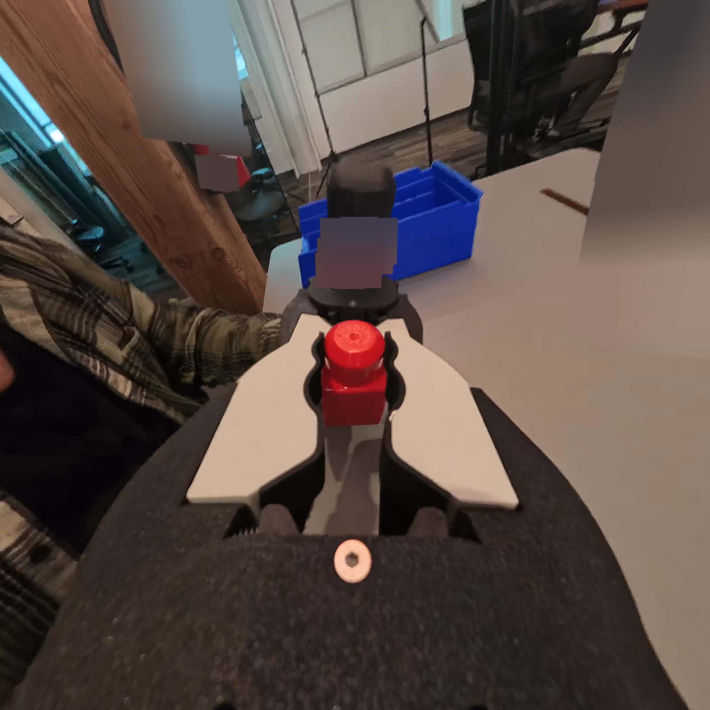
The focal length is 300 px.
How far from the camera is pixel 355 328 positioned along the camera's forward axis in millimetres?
131

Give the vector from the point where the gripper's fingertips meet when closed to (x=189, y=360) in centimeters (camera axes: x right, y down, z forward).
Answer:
(-22.9, 1.7, 27.0)

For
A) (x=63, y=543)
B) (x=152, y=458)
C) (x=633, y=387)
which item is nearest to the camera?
(x=152, y=458)

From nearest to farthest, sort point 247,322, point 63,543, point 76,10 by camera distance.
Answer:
point 63,543 → point 247,322 → point 76,10

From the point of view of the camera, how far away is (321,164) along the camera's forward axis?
14.493 feet

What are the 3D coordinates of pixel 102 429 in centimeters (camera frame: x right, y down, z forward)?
(-25.1, 7.4, 29.6)

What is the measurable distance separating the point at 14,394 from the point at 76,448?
0.216 ft

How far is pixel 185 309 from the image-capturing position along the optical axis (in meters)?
0.42

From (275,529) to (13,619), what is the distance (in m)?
0.31

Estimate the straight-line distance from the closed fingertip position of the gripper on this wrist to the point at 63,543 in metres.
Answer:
0.31

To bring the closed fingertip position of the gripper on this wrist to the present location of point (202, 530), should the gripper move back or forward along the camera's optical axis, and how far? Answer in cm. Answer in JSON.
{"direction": "back", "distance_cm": 8.7}

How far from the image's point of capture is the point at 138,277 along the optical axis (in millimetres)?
3079

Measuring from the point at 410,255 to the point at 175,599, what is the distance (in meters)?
0.49

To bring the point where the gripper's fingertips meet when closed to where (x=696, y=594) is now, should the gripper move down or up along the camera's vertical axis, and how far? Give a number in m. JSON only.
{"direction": "down", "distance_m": 0.160}

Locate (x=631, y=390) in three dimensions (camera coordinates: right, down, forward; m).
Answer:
(0.262, 0.034, 0.283)

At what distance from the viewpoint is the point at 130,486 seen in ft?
0.21

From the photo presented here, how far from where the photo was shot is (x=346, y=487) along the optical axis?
29.2 centimetres

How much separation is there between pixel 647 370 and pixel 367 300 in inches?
11.38

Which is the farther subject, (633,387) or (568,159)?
(568,159)

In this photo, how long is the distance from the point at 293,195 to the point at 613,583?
14.147 ft

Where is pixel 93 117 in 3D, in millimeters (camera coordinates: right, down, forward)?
(-494, -448, 561)

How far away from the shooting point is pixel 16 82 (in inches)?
120.20

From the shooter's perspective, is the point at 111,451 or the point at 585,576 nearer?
the point at 585,576

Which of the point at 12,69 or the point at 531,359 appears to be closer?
the point at 531,359

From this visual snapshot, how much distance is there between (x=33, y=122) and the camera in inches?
125.19

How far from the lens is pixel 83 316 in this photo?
30.8 cm

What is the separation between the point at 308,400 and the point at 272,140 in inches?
200.23
